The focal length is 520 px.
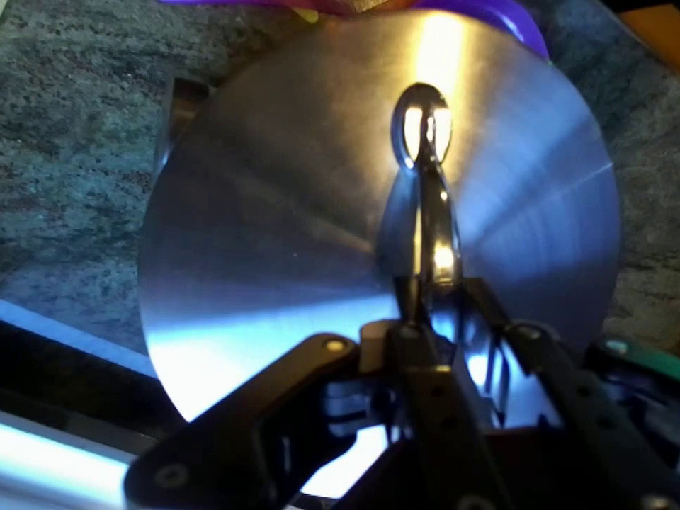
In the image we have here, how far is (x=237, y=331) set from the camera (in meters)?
0.171

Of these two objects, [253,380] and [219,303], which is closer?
[253,380]

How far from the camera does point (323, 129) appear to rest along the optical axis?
0.162 m

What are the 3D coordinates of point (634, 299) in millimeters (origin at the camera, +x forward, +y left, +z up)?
(646, -367, -55)

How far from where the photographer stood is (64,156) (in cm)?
45.8

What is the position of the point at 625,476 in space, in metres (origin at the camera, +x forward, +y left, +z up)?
(0.074, -0.041, -0.032)

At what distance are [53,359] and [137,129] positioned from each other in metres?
0.241

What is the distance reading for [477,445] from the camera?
3.17 inches

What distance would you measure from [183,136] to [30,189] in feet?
1.239

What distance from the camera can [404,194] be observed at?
0.168 m

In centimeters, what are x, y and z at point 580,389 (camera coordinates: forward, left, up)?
(9.8, -4.5, -2.5)

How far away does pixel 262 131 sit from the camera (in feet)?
0.524

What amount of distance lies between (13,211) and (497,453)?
49.4 centimetres

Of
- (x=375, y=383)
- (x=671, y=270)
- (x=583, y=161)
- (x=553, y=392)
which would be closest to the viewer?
(x=553, y=392)

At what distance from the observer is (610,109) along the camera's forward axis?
1.823ft

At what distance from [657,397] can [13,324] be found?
537mm

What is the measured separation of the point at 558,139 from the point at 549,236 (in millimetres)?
34

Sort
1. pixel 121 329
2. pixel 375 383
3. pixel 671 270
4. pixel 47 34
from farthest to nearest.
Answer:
pixel 671 270 → pixel 121 329 → pixel 47 34 → pixel 375 383

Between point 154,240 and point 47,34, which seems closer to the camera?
point 154,240

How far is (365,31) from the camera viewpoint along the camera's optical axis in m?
0.157

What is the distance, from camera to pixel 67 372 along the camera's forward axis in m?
0.516

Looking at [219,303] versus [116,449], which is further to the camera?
[116,449]

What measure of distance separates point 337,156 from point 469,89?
0.157 feet
